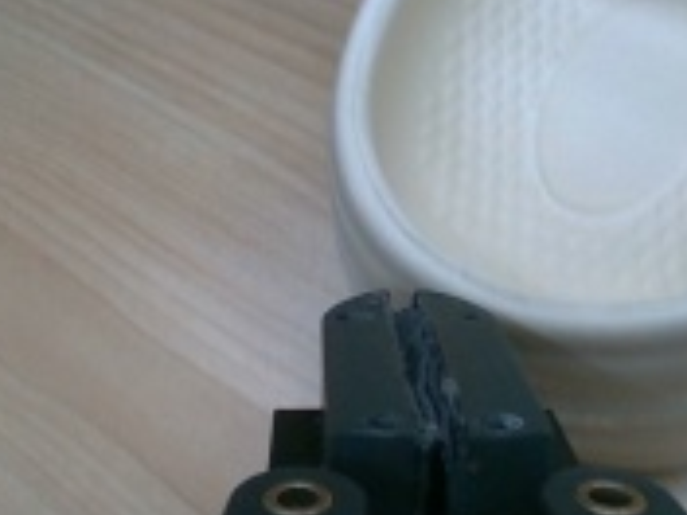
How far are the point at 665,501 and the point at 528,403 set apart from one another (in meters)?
0.01

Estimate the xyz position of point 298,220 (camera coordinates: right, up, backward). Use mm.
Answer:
(-9, 7, -171)

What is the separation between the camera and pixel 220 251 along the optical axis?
0.560 feet

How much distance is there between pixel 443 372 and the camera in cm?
8.7

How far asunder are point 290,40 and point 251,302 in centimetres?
6.6

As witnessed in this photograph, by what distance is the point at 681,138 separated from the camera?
0.502ft

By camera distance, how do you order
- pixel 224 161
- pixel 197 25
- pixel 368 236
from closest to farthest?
pixel 368 236 → pixel 224 161 → pixel 197 25

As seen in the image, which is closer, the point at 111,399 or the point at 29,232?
the point at 111,399

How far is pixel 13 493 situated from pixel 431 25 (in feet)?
0.38

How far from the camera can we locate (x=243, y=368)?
0.16 metres

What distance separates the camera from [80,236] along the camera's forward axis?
17.9 centimetres

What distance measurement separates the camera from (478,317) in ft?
0.32

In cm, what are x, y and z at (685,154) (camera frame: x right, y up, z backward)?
(6.0, 1.8, -15.1)

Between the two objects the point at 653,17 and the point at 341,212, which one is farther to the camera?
the point at 653,17

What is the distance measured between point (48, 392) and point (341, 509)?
0.360 feet

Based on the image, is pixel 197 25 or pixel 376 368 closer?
pixel 376 368

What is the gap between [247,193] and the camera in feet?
0.58

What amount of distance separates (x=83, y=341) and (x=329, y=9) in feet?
0.30

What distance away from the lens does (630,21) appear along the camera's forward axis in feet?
0.55

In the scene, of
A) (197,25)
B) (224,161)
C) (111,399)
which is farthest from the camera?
(197,25)

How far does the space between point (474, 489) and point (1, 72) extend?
0.577 ft

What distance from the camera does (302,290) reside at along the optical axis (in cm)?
16.3

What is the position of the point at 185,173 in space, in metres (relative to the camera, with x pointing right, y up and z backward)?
(-0.034, 0.018, -0.182)
